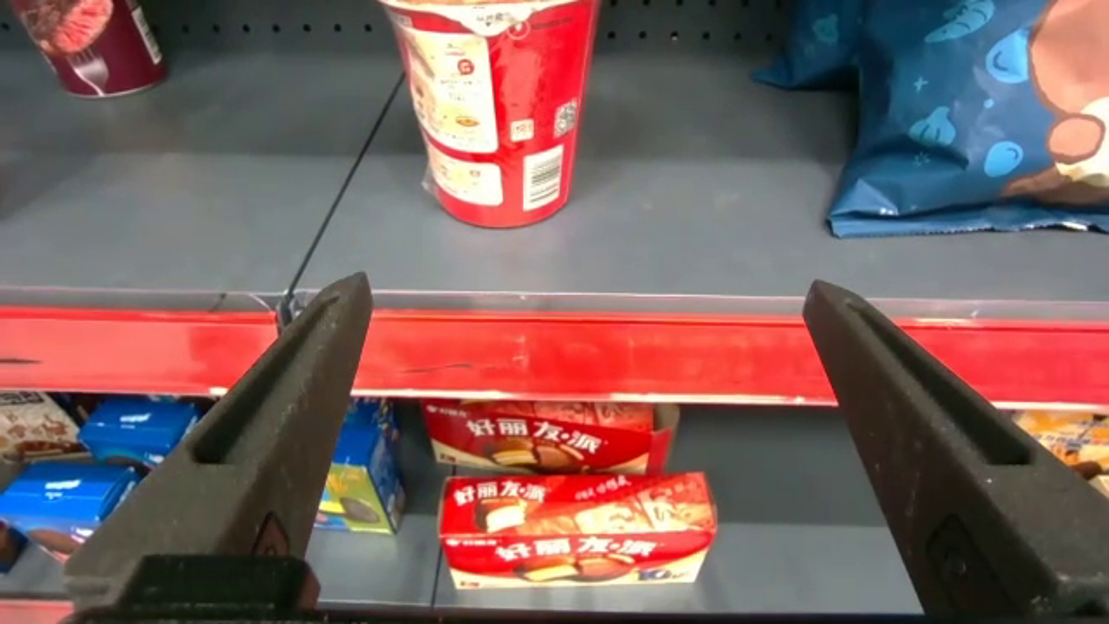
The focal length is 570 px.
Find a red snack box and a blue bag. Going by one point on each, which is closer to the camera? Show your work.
Red snack box: pixel (572, 531), depth: about 46.5 cm
Blue bag: pixel (953, 113), depth: about 24.5 cm
Comparison: 24.5 < 46.5
Closer: blue bag
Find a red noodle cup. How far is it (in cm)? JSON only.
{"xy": [494, 104], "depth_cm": 23.0}
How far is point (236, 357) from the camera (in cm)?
25.2
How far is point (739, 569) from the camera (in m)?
0.545
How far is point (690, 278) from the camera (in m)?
0.252
